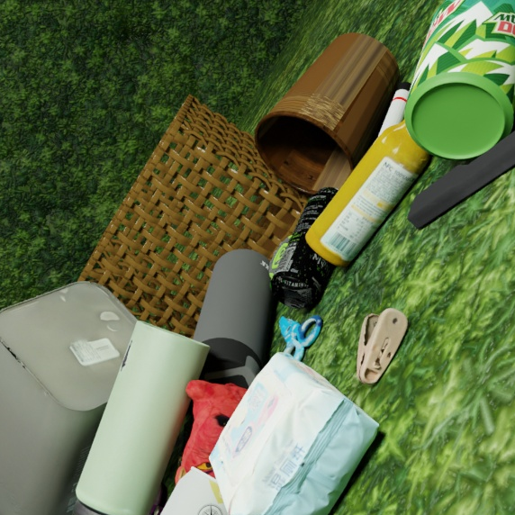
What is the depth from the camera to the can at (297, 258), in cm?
87.6
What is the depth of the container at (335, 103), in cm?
101.7
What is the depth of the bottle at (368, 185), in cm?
79.0
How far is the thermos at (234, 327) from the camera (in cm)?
93.8
